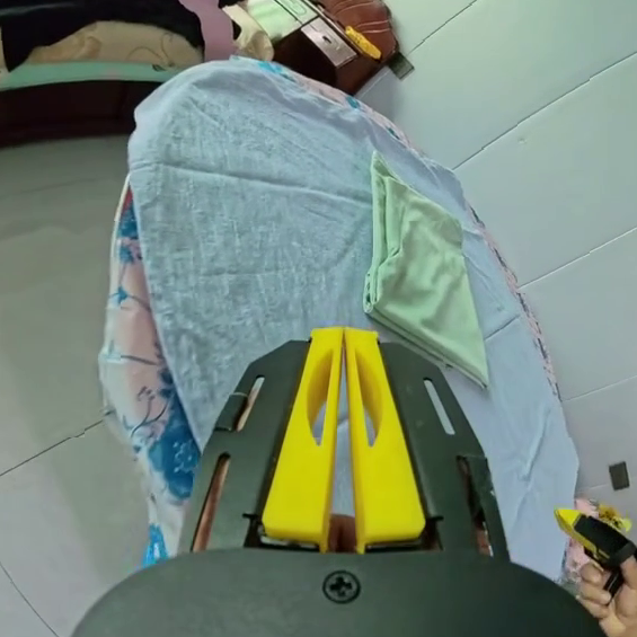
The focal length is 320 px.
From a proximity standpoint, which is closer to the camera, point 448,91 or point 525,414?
point 525,414

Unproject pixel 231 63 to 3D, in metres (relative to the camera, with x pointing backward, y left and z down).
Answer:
(-0.426, 0.150, -0.424)

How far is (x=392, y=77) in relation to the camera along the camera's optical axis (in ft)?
4.075

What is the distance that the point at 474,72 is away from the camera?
3.367 ft

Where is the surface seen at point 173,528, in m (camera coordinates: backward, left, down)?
(-0.169, 0.098, 0.135)

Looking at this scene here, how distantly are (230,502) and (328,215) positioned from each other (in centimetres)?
40.1

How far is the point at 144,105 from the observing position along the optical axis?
348mm

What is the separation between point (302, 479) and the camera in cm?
6.8

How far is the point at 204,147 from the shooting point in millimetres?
322

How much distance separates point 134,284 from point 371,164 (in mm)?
496

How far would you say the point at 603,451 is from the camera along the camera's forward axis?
109.2cm

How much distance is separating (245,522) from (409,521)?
36 mm

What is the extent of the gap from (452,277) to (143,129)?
551 mm

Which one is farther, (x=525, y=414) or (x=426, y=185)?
(x=426, y=185)

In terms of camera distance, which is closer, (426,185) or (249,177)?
(249,177)

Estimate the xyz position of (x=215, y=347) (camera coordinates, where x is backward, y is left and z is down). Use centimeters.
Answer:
(-23.7, 7.9, 2.2)

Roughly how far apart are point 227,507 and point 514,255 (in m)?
1.448

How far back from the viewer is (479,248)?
0.916m

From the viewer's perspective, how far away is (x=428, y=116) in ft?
3.991

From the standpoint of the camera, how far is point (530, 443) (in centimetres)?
57.3

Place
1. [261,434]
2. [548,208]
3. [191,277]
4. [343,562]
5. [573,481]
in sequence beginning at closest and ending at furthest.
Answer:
[343,562] → [261,434] → [191,277] → [573,481] → [548,208]

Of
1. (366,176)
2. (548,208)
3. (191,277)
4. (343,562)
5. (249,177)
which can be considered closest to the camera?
(343,562)

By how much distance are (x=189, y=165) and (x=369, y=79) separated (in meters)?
1.465
